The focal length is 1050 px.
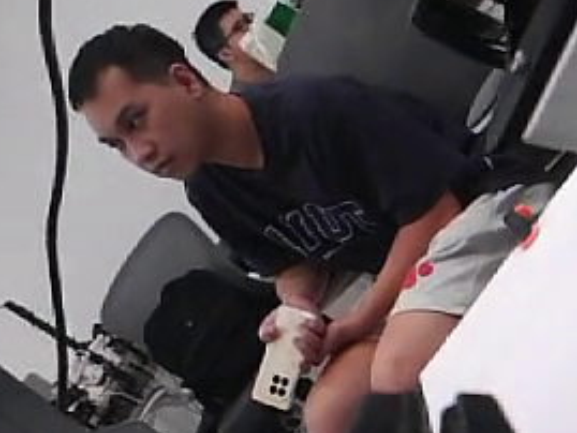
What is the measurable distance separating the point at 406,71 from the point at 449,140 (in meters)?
0.155

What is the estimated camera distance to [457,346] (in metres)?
0.764

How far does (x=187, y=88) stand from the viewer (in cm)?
183.1

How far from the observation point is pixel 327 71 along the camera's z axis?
6.473 feet

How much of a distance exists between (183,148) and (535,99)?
164.0 cm

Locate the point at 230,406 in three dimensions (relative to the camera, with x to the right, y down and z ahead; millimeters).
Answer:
(-195, 653, 3679)

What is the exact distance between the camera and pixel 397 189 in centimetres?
183.5

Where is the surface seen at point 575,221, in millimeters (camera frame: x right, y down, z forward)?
(191, 4, 682)

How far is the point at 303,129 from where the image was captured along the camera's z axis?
1.856 m

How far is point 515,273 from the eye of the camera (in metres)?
0.739

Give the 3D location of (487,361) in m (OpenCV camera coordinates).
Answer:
(0.131, 0.096, 0.680)

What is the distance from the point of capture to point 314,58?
2.028m

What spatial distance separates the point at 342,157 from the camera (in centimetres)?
185.2

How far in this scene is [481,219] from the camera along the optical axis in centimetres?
163.2
